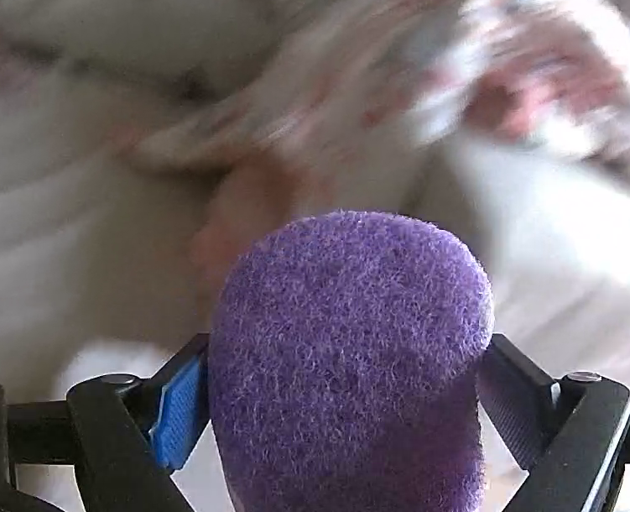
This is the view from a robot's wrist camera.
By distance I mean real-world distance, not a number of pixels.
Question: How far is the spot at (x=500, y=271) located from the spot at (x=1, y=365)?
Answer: 36.1 cm

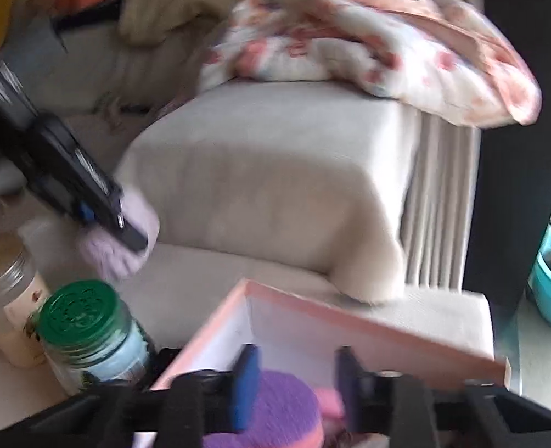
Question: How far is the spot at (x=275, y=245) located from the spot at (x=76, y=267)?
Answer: 23.5 cm

